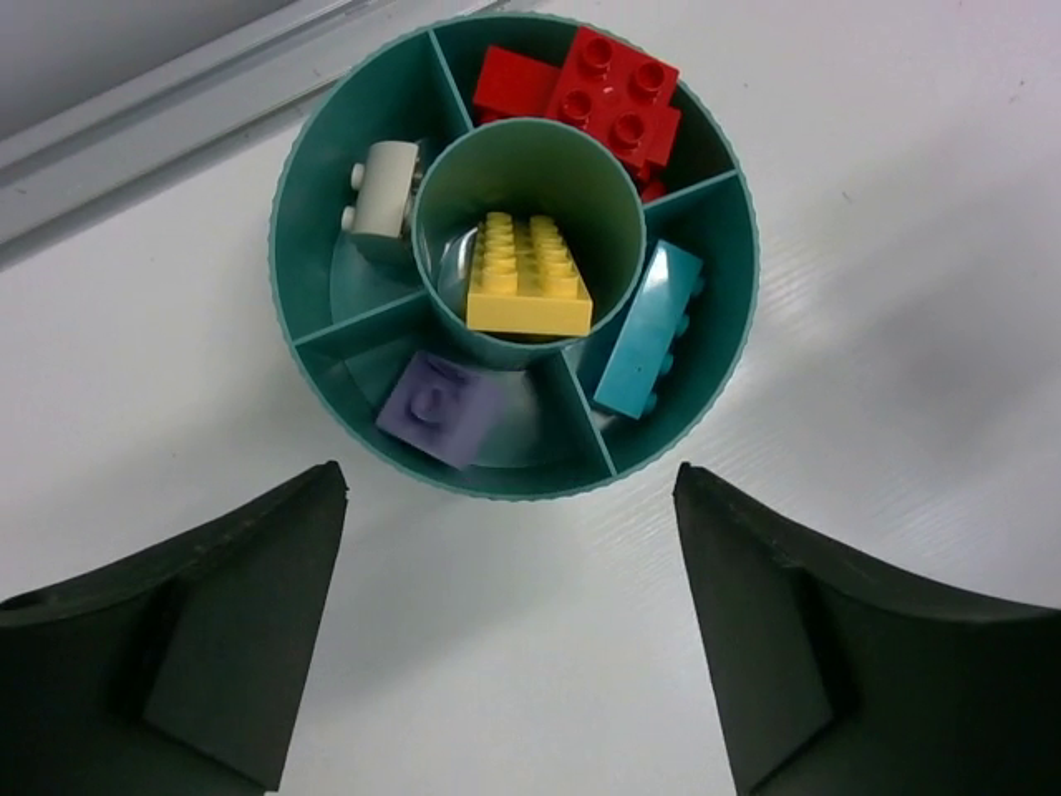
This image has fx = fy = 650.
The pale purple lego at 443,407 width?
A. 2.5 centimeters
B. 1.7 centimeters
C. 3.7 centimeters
C.
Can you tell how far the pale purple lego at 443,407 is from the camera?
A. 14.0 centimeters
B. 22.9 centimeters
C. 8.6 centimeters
B.
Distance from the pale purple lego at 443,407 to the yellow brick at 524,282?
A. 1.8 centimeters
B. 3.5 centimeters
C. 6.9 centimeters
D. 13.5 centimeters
C.
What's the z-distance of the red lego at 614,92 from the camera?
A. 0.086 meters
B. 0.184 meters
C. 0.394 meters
B.
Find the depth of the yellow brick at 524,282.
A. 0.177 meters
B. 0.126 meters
A.
